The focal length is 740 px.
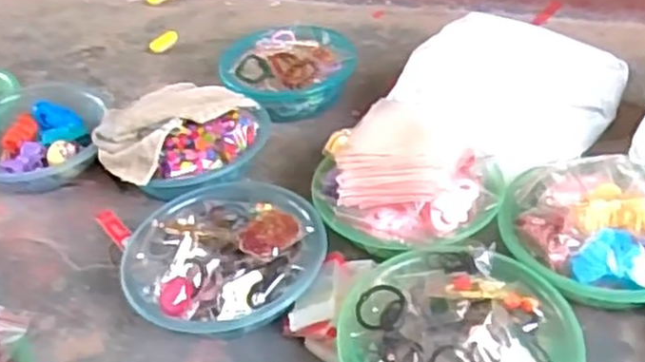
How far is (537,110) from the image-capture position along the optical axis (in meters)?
1.110

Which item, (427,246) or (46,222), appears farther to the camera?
(46,222)

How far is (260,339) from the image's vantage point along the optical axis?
858 millimetres

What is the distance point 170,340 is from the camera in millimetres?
862

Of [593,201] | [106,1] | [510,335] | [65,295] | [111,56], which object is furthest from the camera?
[106,1]

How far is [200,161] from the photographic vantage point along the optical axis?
3.349 feet

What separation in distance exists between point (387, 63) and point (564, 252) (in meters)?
0.587

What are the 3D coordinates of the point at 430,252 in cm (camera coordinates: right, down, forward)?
(12.1, 8.0, 84.5)

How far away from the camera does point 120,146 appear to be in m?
1.015

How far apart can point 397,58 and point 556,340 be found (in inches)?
27.09

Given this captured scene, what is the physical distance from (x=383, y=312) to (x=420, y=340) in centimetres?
5.1

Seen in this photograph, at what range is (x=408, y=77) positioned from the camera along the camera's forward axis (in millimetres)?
1114

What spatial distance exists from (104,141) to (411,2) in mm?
747

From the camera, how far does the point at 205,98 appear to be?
42.23 inches

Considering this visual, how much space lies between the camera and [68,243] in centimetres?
101.4

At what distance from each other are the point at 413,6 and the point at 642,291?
0.866 metres

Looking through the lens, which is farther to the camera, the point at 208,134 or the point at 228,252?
the point at 208,134

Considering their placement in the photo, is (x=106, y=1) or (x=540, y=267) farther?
(x=106, y=1)

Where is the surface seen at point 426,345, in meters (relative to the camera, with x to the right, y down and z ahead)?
(0.103, 0.163, 0.748)

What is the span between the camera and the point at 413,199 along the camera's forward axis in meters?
0.864

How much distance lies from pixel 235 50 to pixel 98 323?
0.548 m

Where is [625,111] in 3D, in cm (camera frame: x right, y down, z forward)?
(47.6, -11.0, 117.5)

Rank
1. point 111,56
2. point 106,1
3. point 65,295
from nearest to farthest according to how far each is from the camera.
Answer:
1. point 65,295
2. point 111,56
3. point 106,1
